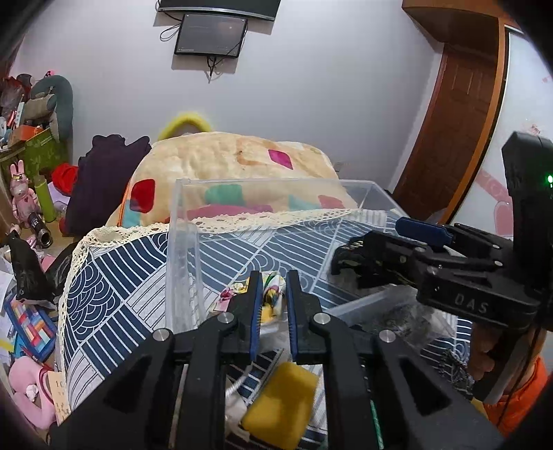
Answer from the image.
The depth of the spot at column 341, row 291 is 21.8 cm.
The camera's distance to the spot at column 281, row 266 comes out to 23.3 cm.
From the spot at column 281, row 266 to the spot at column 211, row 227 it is 9.6 cm.
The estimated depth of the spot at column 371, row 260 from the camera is 17.7 cm.
